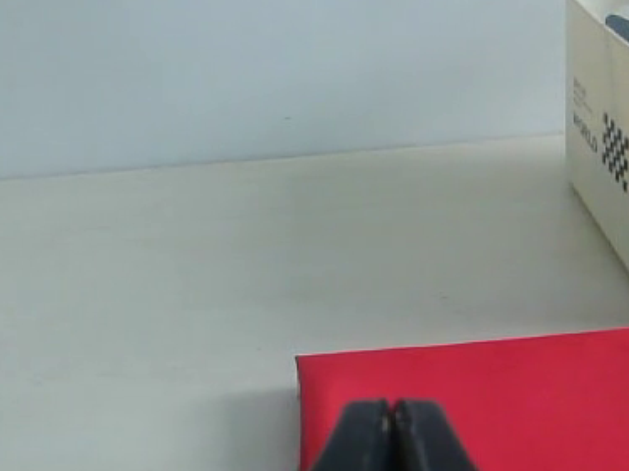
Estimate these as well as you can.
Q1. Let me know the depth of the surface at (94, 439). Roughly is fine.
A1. 0.41m

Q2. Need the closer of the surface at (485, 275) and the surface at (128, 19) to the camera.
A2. the surface at (485, 275)

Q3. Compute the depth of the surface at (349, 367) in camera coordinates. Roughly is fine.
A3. 0.43m

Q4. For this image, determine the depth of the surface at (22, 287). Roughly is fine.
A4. 0.54m

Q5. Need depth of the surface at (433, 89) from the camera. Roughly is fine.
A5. 0.67m

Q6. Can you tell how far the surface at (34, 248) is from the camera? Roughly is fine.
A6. 0.59m

